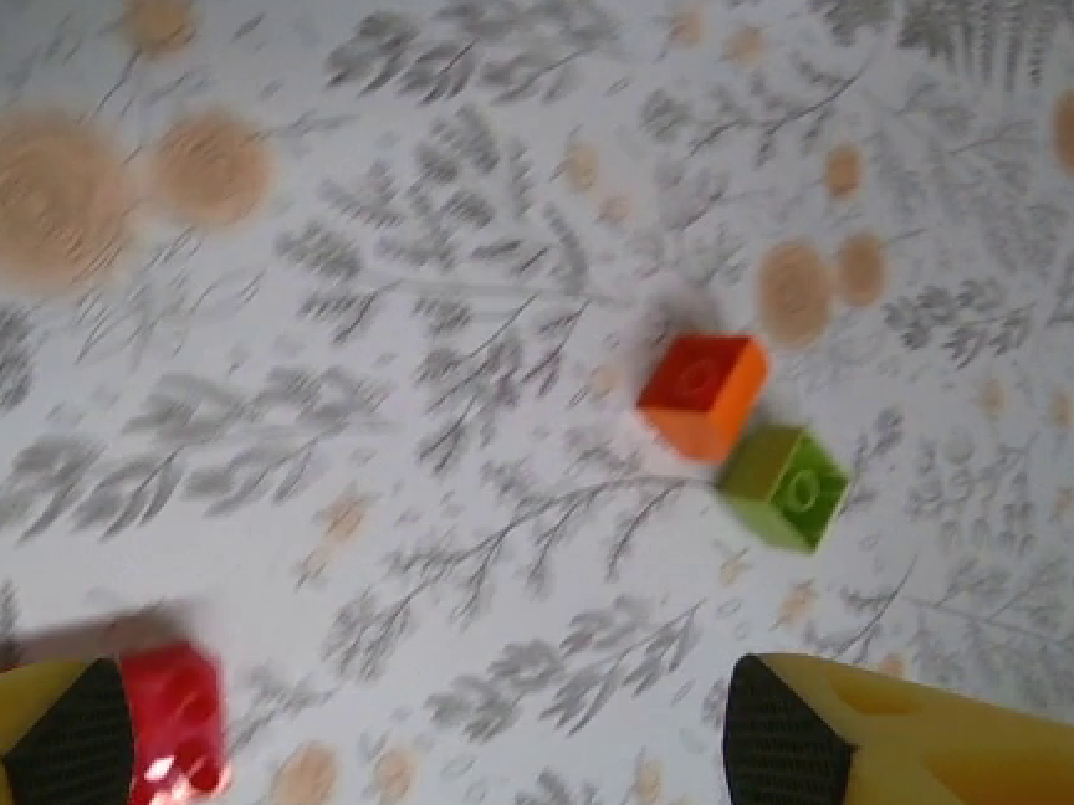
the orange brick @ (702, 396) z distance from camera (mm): 296
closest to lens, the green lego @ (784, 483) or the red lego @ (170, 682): red lego
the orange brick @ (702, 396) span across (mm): 31
